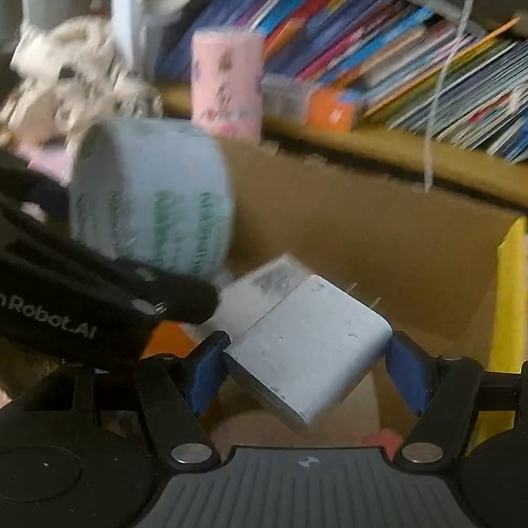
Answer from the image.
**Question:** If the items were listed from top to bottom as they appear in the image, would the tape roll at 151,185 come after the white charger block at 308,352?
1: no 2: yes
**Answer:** 1

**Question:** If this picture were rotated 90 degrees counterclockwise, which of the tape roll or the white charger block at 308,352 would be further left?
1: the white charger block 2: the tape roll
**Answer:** 2

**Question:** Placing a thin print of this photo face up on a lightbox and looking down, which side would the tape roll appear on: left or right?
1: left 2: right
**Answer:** 1

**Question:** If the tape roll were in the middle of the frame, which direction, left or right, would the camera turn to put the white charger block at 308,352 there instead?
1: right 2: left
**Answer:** 1

